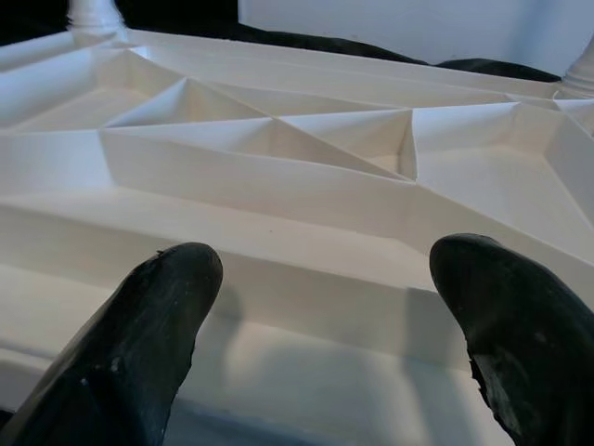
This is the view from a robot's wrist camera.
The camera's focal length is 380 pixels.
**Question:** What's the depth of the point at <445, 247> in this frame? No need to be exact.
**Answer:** Approximately 10 centimetres

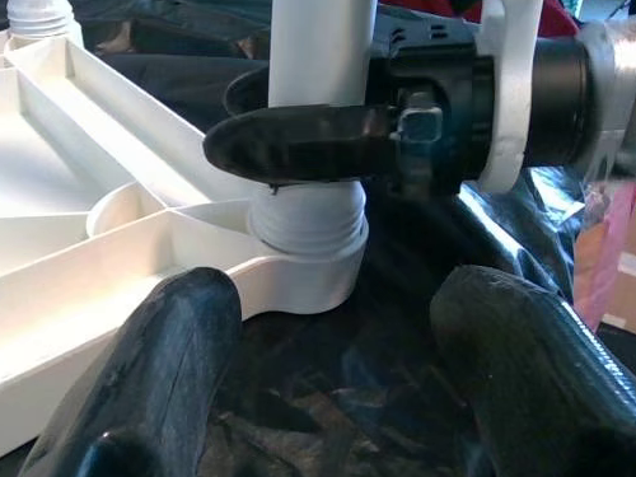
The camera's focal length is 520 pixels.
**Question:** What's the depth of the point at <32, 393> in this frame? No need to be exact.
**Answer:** Approximately 14 centimetres

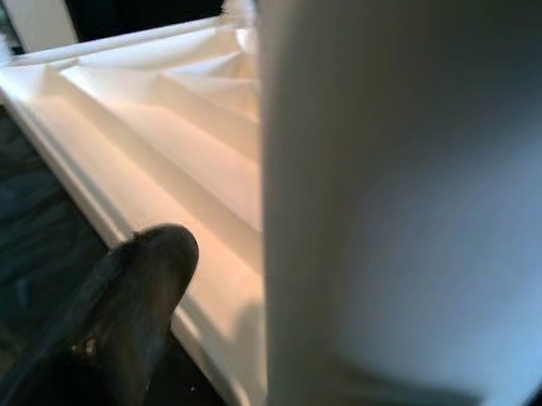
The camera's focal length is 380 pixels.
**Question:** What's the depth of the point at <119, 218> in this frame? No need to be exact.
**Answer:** Approximately 19 centimetres

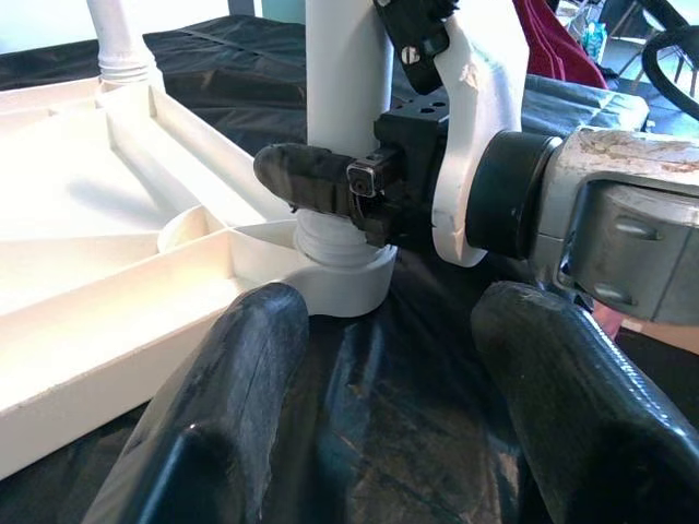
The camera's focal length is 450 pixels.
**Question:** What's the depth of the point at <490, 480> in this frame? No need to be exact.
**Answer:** Approximately 15 centimetres

